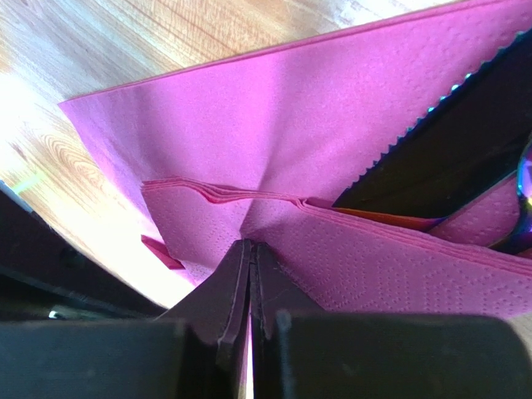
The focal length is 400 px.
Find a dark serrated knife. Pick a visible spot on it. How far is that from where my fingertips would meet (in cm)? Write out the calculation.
Where the fingertips would meet: pixel (248, 248), depth: about 14.9 cm
Dark serrated knife: pixel (456, 153), depth: about 7.7 cm
Ahead = object depth - fingertip depth = 7.7 - 14.9 = -7.2 cm
Right of the fingertips: about 4.1 cm
Down from the fingertips: about -2.7 cm
Straight-line distance = sqrt(ahead^2 + right^2 + down^2) = sqrt((-7.2)^2 + 4.1^2 + (-2.7)^2) = 8.7 cm
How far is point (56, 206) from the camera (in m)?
0.320
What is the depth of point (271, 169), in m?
0.116
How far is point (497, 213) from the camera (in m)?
0.078
